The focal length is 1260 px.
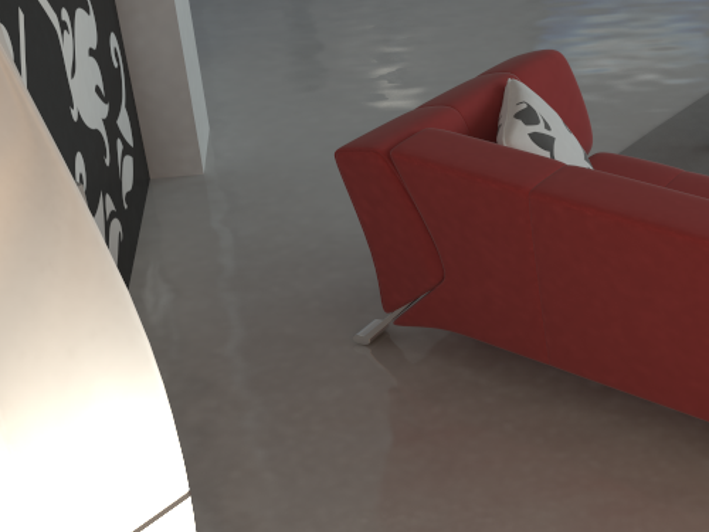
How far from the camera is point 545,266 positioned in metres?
3.09

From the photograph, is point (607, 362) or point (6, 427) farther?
point (607, 362)

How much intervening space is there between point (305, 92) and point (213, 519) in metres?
2.61

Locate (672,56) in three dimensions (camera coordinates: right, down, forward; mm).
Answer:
(1369, -900, 5434)

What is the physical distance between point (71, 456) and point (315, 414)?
202cm

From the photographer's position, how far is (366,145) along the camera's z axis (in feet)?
10.7

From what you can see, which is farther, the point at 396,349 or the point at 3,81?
the point at 396,349

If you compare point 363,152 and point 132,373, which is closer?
point 132,373

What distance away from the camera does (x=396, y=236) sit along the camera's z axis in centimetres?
338

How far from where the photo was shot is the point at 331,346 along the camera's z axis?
377cm

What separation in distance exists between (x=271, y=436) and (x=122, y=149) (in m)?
1.33

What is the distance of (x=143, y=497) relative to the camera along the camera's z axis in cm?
160

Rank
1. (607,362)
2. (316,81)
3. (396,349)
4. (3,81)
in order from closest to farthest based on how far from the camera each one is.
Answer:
(3,81)
(607,362)
(396,349)
(316,81)

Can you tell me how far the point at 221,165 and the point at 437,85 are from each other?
1048 millimetres

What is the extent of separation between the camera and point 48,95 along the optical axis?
3.34 metres

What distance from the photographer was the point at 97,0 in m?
4.13

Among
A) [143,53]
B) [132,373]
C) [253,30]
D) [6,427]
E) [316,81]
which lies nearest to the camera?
[6,427]

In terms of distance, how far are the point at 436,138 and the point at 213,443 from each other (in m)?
1.02

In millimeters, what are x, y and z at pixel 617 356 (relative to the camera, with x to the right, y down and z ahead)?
(663, 228, 3132)

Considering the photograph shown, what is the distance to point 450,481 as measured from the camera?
10.5 ft

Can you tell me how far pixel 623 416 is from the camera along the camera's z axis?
337 cm

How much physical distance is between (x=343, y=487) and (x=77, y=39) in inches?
60.7

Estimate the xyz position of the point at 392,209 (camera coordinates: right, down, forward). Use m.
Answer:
(0.10, -0.15, 3.32)
